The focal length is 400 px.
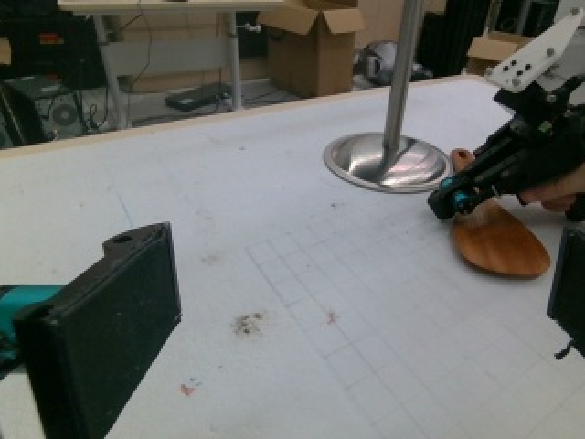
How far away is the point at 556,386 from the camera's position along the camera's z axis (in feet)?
0.73

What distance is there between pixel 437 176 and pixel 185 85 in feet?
7.80

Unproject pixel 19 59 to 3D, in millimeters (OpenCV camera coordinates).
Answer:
(-1546, -910, 2371)

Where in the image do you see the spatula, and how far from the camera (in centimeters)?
(498,242), 32.1 centimeters

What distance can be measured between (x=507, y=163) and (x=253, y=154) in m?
0.27

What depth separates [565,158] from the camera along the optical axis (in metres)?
0.29

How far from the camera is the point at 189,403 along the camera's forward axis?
0.22 metres

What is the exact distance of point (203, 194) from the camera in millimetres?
394

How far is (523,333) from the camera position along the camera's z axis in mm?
254

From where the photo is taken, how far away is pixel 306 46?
2.33m

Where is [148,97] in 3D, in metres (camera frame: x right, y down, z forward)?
(-0.855, -0.730, 2.450)

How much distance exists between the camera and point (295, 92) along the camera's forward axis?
256.4 cm

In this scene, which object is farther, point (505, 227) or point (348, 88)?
point (348, 88)

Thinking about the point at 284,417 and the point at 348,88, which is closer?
the point at 284,417

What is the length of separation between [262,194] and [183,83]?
234.6cm

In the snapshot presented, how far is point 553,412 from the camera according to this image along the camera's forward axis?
21.0cm

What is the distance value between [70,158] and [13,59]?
8.137 ft

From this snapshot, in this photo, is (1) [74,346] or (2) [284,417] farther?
(2) [284,417]
